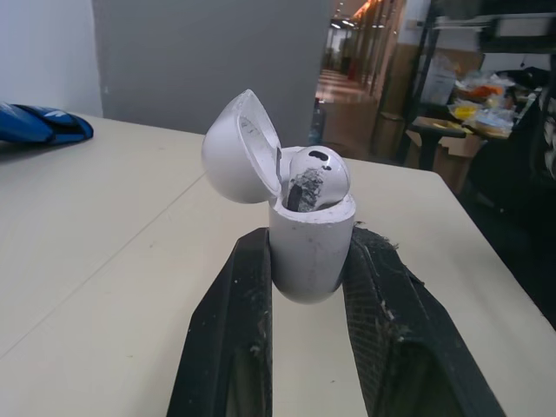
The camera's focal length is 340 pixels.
In this image, the depth of the spot at pixel (x=308, y=293) is roughly 82 mm.
Of the pair the spot at pixel (x=97, y=246) and the spot at pixel (x=363, y=258), the one farther out is the spot at pixel (x=97, y=246).
From the viewpoint, the spot at pixel (x=321, y=47) is farther than the spot at pixel (x=533, y=341) by approximately 442 mm.
Of the two, the spot at pixel (x=94, y=75) and the spot at pixel (x=52, y=292), the one nearest the camera is the spot at pixel (x=52, y=292).
The actual distance between the spot at pixel (x=321, y=47) and the spot at pixel (x=94, y=75) is close to 496 mm.
The actual distance between the spot at pixel (x=533, y=341) and the spot at pixel (x=363, y=258) is close to 279 mm.
